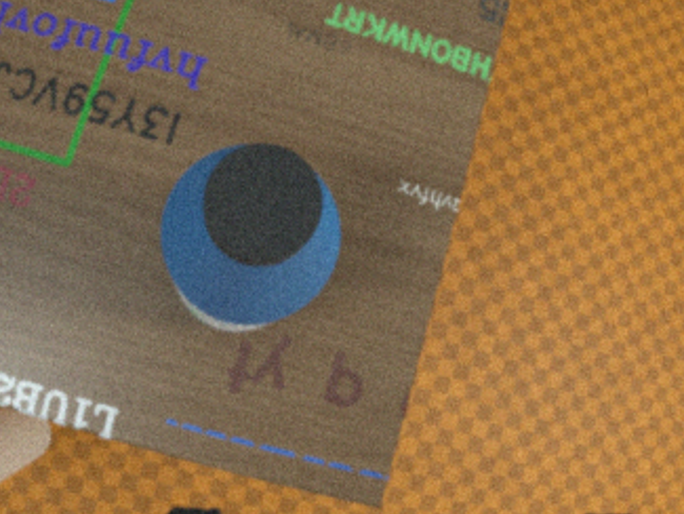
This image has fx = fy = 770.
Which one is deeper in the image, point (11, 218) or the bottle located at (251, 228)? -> The more distant is point (11, 218).
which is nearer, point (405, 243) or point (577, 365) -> I'd say point (405, 243).
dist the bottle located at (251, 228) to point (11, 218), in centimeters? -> 20.3 cm
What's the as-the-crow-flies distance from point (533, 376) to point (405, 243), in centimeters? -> It's about 98.4 cm.
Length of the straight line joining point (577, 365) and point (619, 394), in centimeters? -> It's about 10.4 cm.
